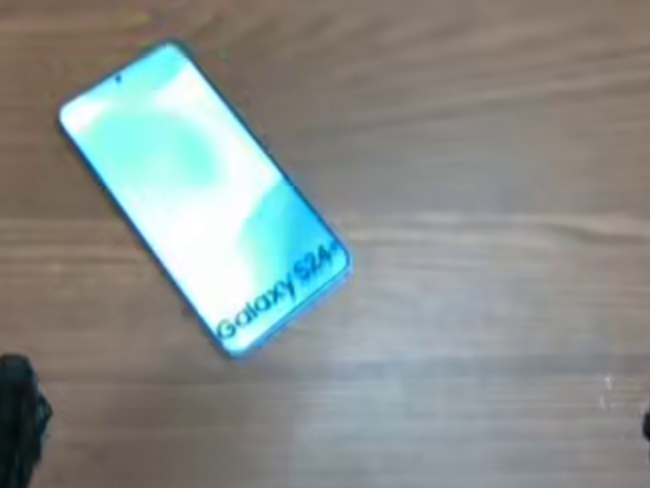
> Tell me the along-axis distance from the gripper's tips to the phone at pixel (205, 197).
20.7 cm
